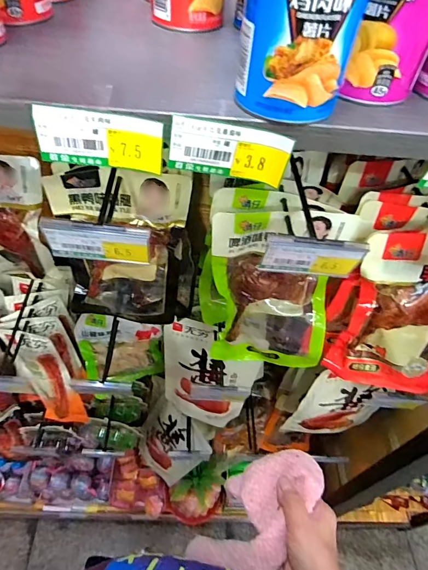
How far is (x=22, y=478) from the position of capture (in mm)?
1004

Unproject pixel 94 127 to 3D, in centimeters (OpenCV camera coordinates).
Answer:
(-7.6, -10.0, 23.5)

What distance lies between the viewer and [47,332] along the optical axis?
609mm

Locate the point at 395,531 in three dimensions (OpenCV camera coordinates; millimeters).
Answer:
(585, 794, 1192)

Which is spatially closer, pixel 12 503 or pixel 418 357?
pixel 418 357

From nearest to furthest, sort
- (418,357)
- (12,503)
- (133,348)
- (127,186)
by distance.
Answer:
(127,186) → (418,357) → (133,348) → (12,503)

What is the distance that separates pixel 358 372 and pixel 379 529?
0.952 m

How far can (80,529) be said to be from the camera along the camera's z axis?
1138 millimetres

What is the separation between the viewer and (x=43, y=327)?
0.606 meters

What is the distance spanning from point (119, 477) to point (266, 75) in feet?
3.508

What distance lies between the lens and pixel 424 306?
1.327 feet

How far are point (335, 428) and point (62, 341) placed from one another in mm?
550

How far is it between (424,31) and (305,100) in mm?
91

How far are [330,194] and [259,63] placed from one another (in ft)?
0.753

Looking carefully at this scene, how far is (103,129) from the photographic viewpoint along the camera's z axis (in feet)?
0.777

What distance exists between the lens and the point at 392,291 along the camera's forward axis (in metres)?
0.401

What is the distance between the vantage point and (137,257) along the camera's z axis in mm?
312

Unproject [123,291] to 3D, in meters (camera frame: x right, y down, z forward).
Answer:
(-0.127, 0.010, 0.521)

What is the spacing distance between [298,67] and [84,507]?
4.182 feet

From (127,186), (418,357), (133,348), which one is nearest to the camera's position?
(127,186)

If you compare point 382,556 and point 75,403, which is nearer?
point 75,403

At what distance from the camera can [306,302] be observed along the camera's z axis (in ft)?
1.501

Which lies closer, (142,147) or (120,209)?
(142,147)
